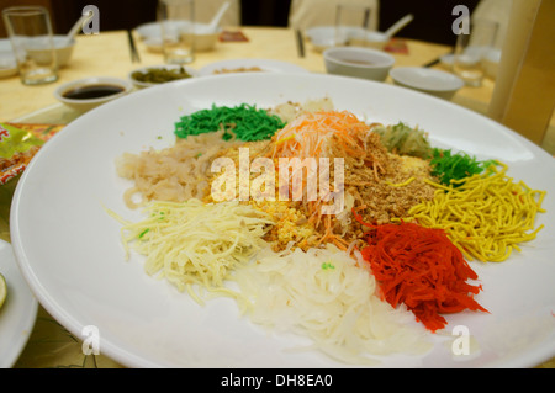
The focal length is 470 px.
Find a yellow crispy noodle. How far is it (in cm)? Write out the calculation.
Pixel: (484, 213)
Edge pixels: (408, 213), (543, 211)
Size in the image = sqrt((543 - 408)**2 + (213 - 211)**2) = 135 px
True size ~ 12.1 cm
Distance from the camera = focal length * true size / size in the image = 470 * 12.1 / 135 = 42.1 cm
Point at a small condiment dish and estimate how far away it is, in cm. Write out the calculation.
Pixel: (91, 91)
Edge pixels: (56, 97), (132, 85)
Size in the image = sqrt((132 - 56)**2 + (97 - 85)**2) = 77 px
True size ~ 9.2 cm
Distance from the camera = focal length * true size / size in the image = 470 * 9.2 / 77 = 56.2 cm
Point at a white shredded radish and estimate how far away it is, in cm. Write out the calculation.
Pixel: (327, 303)
Edge pixels: (238, 269), (428, 348)
Size in the image = sqrt((428 - 238)**2 + (348 - 269)**2) = 206 px
True size ~ 15.0 cm
Distance from the camera = focal length * true size / size in the image = 470 * 15.0 / 206 = 34.2 cm
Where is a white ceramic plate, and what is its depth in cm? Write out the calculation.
Pixel: (250, 64)
Edge pixels: (199, 70), (306, 69)
Size in the image = sqrt((306 - 199)**2 + (70 - 69)**2) = 107 px
True size ~ 15.5 cm
Distance from the camera = focal length * true size / size in the image = 470 * 15.5 / 107 = 68.1 cm
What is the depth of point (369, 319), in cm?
33.2
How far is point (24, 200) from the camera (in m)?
0.36
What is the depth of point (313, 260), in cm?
37.0
